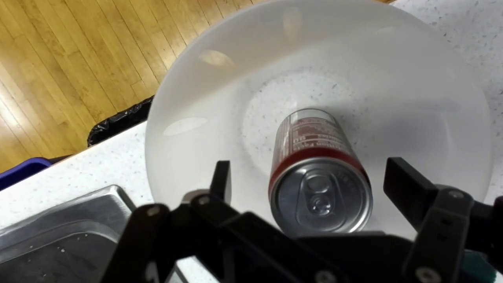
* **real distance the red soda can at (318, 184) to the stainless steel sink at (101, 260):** 48.4 cm
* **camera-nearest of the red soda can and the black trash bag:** the red soda can
